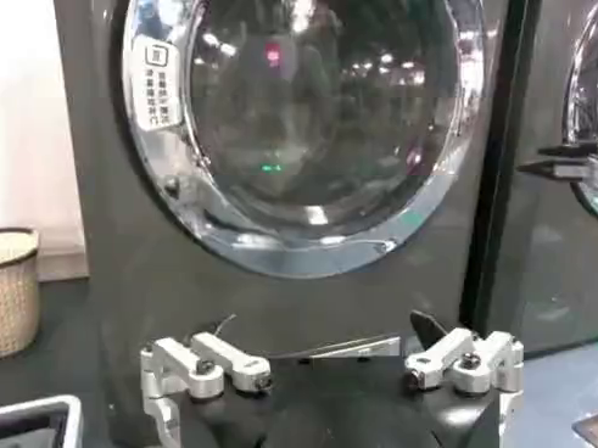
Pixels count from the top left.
Q1. What is the depth value of point 167,43?
A1. Roughly 18.8 inches from the viewpoint.

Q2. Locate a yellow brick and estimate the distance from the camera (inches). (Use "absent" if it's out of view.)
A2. absent

Q3. Find any dryer door. Give the pixel, then the depth in inches. (Use "absent" if it's out of view.)
A3. 299,123, 24.7 inches

